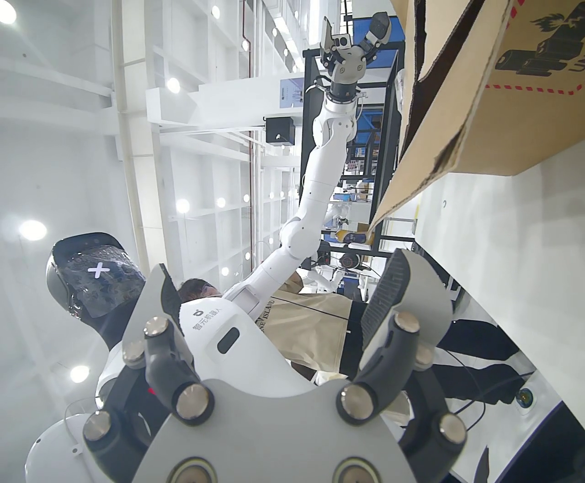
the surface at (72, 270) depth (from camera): 43.9 cm
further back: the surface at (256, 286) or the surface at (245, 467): the surface at (256, 286)
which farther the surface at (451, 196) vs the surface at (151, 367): the surface at (451, 196)
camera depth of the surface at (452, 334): 92.6 cm
